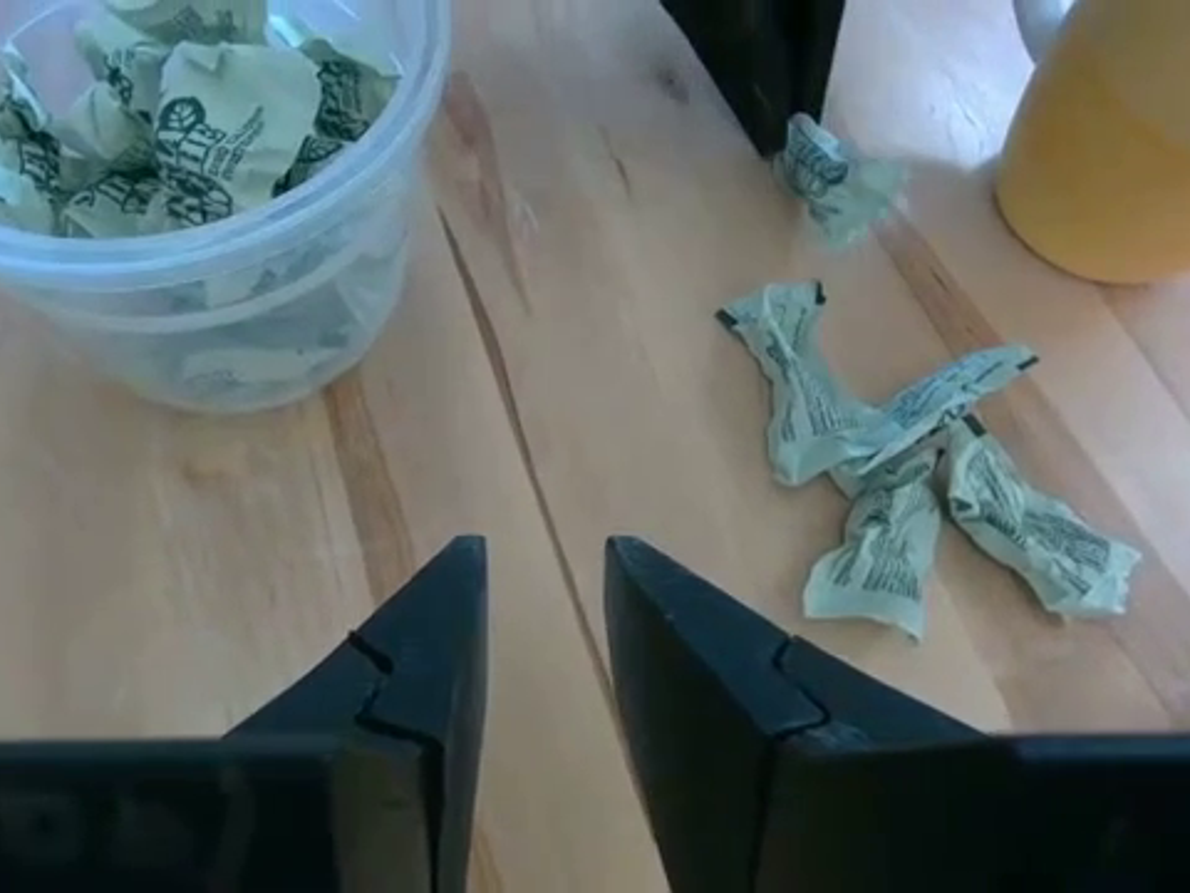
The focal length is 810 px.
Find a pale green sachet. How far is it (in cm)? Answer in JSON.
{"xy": [1022, 524], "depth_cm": 19.3}
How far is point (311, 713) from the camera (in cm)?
6.2
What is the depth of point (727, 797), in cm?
7.0
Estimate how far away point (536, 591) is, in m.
0.187
